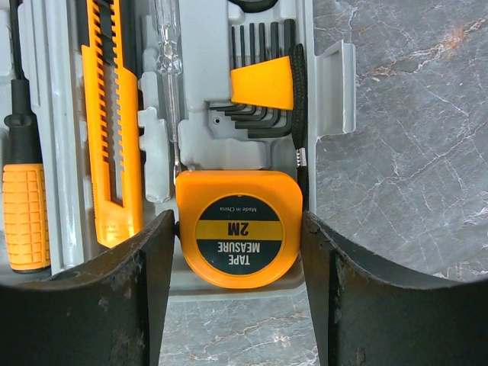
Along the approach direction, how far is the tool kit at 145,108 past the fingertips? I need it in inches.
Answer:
1.8 in
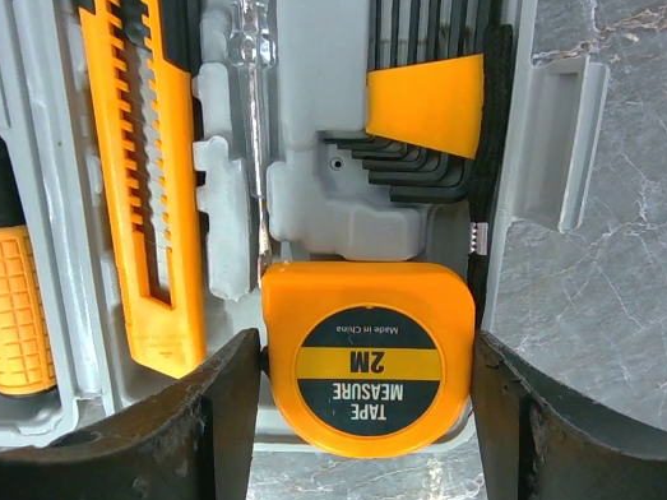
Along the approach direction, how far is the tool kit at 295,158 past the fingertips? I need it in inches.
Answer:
1.3 in
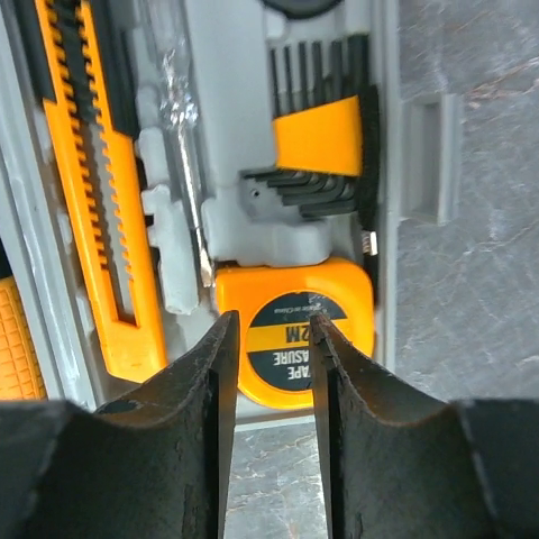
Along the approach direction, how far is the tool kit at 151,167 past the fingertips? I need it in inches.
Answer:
1.7 in
